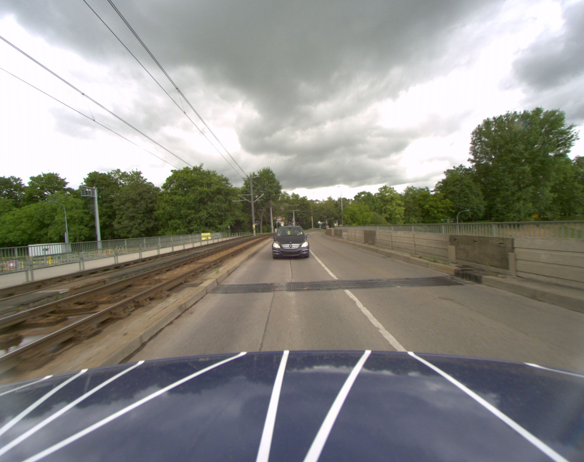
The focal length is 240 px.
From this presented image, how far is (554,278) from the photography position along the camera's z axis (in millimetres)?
4622

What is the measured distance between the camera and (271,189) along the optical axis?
6093 cm

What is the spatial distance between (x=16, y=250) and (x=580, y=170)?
122440 mm

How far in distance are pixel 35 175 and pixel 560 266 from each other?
92669 millimetres

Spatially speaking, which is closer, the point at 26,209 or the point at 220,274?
the point at 220,274

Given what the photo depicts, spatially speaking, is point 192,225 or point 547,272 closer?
point 547,272

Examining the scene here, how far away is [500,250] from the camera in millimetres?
5758

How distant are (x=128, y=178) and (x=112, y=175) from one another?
473 centimetres

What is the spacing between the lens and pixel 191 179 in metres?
44.9

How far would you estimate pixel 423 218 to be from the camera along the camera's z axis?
7125cm

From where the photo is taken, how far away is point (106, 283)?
6.70m

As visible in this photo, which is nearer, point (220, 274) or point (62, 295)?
point (62, 295)

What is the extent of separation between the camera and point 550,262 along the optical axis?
4698mm

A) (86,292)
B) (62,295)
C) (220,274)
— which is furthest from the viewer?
(220,274)

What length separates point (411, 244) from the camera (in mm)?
9868

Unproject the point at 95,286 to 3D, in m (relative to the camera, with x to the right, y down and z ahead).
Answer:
(-5.25, 1.47, 6.33)

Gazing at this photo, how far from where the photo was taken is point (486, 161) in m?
76.0

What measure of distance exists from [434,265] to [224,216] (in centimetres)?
4382

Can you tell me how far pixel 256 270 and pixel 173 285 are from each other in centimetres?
355

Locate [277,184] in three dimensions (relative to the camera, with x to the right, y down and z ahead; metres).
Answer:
(-3.99, -12.62, 65.18)

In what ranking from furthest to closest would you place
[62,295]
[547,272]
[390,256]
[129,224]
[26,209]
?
[26,209]
[129,224]
[390,256]
[62,295]
[547,272]

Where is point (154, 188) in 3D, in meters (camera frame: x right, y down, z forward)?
(-31.07, -9.60, 53.70)

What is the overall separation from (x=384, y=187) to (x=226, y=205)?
43177 millimetres
